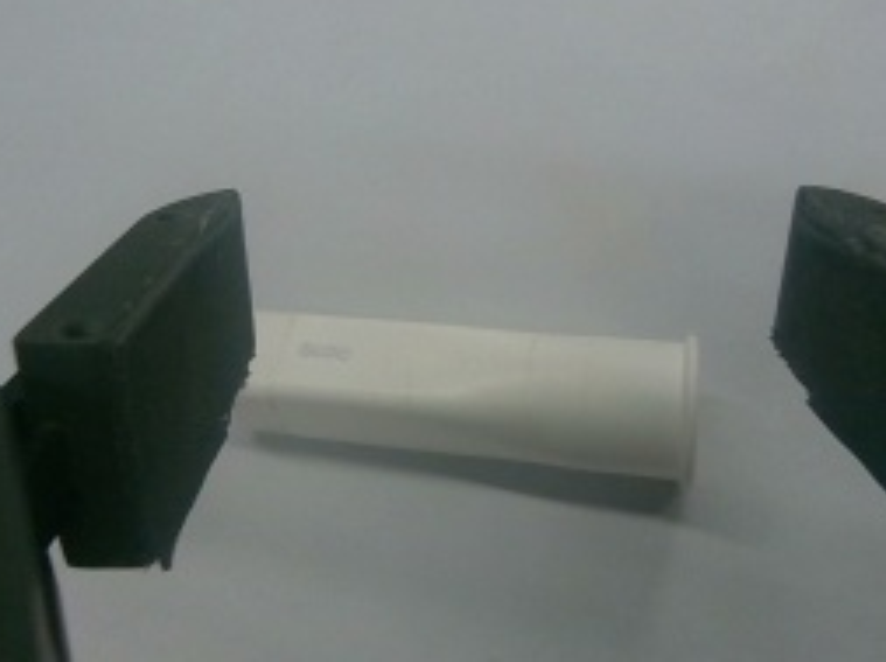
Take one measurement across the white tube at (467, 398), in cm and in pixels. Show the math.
Real span ~ 2.3 cm
Edges: (462, 455), (474, 329)
Apparent span = sqrt((474 - 462)**2 + (455 - 329)**2) = 127 px
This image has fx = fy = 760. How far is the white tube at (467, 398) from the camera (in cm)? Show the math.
Depth = focal length * real span / apparent span = 760 * 2.3 / 127 = 13.8 cm
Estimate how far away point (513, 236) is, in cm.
18.1
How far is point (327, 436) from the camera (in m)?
0.150
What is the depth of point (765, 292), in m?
0.163
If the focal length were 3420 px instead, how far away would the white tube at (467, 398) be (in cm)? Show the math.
Depth = focal length * real span / apparent span = 3420 * 2.3 / 127 = 61.9 cm
